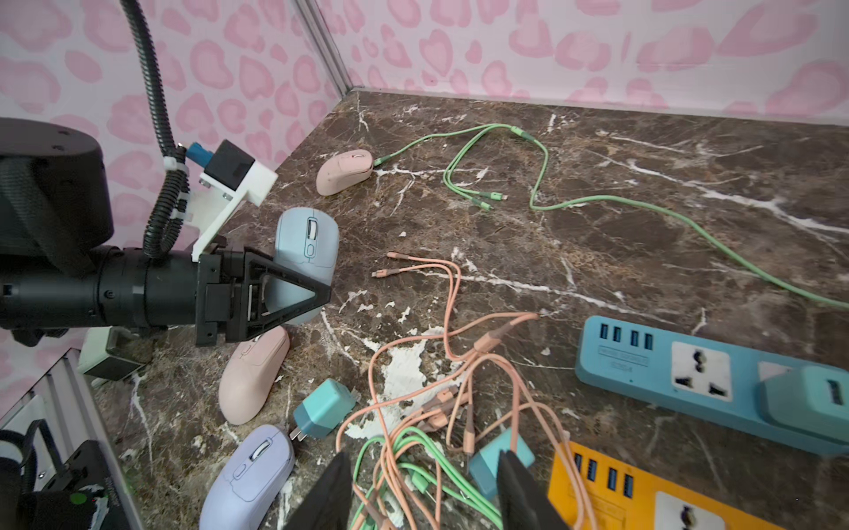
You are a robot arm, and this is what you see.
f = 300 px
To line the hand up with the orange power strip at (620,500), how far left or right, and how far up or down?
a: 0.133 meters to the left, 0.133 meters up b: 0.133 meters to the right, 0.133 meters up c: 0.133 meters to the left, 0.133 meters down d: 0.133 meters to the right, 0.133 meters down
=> d
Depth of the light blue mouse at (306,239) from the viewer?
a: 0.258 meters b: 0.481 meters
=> a
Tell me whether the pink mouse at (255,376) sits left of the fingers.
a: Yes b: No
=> a
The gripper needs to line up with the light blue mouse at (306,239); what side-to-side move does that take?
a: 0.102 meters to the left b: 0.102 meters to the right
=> a
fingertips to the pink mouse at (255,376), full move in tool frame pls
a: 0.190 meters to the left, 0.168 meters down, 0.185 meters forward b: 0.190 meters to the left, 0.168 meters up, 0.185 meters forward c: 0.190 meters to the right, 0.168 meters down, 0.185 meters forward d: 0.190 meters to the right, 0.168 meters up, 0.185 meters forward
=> a
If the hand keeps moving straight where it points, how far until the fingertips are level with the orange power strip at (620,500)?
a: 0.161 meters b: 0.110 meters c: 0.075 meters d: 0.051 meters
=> d
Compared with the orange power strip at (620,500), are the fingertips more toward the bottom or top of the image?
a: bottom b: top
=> b
